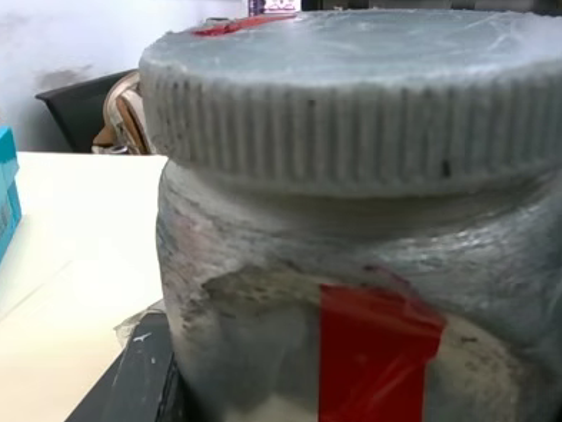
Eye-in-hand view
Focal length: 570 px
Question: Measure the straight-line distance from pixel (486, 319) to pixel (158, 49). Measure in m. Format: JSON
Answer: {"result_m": 0.045}

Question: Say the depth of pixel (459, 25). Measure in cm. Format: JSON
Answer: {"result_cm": 6.9}

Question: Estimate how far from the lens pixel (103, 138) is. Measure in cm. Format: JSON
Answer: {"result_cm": 103.3}

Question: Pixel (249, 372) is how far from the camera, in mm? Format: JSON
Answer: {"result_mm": 60}

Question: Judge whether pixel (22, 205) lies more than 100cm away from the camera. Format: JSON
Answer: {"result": false}

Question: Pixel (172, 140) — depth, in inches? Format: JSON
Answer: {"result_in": 2.2}

